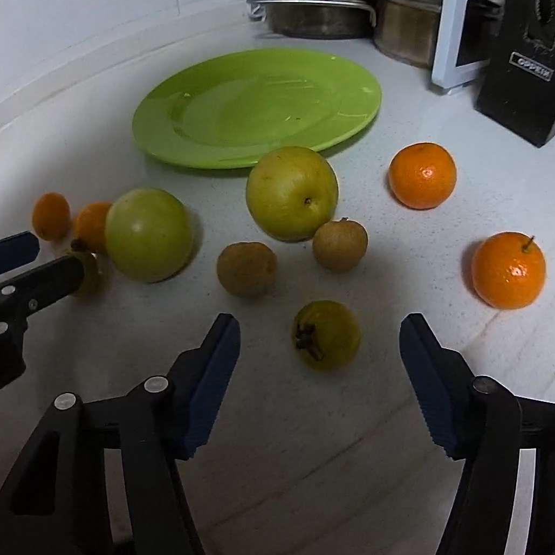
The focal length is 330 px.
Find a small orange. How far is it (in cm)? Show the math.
Location: (421, 173)
Endpoints: (422, 143), (422, 209)
Span in the image = 209 - 143 = 66 px
Physical span ~ 3.9 cm
Depth = focal length * physical span / span in the image = 330 * 3.9 / 66 = 19.5 cm
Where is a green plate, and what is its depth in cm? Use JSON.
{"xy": [226, 110], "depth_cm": 27.6}
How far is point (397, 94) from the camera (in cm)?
30.6
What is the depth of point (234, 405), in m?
0.126
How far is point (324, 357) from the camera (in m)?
0.122
